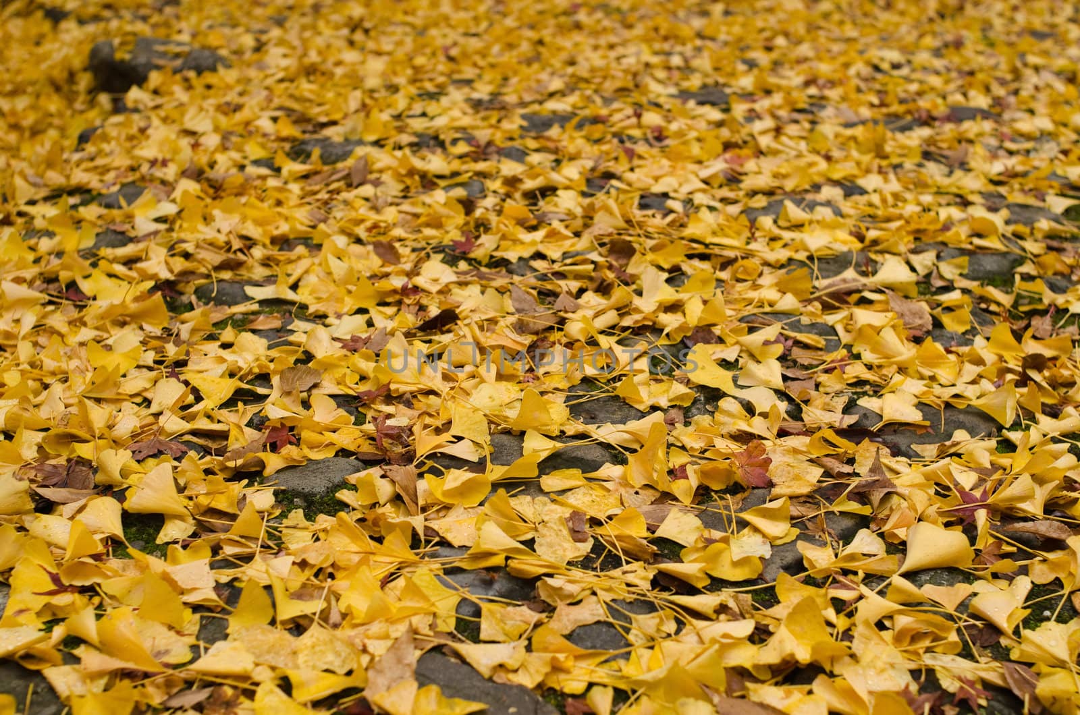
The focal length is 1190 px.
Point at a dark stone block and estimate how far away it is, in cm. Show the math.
Position in the image: (147, 62)
Edge pixels: (89, 67), (224, 57)
Size in the image = √((224 - 89)² + (67 - 57)²) = 135 px
Real size ≈ 27.0 cm
Distance from the camera = focal length × real size / size in the image = 1190 × 27.0 / 135 = 238.0 cm
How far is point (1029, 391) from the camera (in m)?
1.403
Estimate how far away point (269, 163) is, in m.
1.939
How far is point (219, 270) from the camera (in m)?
1.646
